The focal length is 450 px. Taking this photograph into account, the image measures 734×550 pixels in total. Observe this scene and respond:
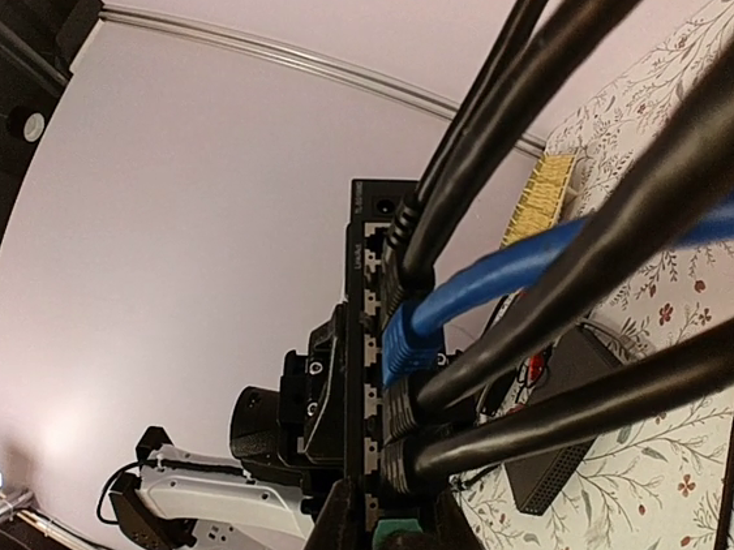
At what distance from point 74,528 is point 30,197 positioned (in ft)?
2.201

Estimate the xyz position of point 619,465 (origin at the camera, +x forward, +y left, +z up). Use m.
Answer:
(0.277, -0.190, -0.146)

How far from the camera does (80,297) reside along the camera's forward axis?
0.704 m

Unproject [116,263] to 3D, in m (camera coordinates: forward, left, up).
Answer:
(0.713, 0.450, 0.019)

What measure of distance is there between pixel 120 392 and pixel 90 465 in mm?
175

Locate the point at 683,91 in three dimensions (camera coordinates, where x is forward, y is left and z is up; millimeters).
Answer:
(329, -306, 179)

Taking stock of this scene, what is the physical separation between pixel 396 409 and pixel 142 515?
39.3 centimetres

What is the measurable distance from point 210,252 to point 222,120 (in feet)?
0.786

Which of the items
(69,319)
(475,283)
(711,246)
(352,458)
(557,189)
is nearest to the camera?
(475,283)

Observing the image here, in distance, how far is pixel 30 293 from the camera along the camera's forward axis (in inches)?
27.40

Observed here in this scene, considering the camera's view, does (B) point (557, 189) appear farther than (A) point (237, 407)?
Yes

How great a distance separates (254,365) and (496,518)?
0.456 m

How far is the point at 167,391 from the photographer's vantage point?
706 millimetres

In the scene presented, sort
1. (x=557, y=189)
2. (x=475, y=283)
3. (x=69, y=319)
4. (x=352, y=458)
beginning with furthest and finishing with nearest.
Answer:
1. (x=69, y=319)
2. (x=557, y=189)
3. (x=352, y=458)
4. (x=475, y=283)

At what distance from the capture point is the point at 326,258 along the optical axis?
73.9 cm

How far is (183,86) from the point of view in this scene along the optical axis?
74.2 centimetres

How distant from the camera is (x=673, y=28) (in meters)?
0.357

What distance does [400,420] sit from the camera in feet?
0.278

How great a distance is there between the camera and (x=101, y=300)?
2.318ft

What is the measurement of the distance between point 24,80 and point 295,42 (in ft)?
7.266

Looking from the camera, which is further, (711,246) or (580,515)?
(580,515)

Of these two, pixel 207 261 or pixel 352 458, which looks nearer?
pixel 352 458

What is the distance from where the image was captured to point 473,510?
1.594 ft
